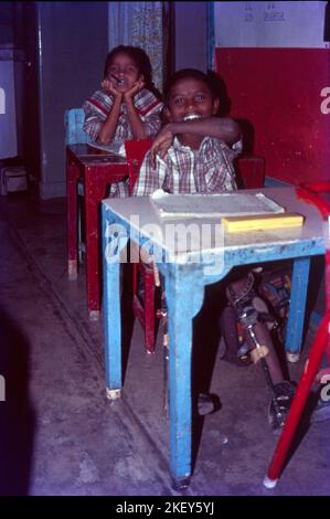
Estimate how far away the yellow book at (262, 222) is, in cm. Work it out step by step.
Endpoints: (222, 226), (304, 219)
Actual span: about 23.9 cm
Span in the image = sqrt((304 - 222)^2 + (226 - 219)^2) = 82 px
Focal length: about 560 px
Depth = focal length * actual span / span in the image = 560 * 23.9 / 82 = 163.2 cm
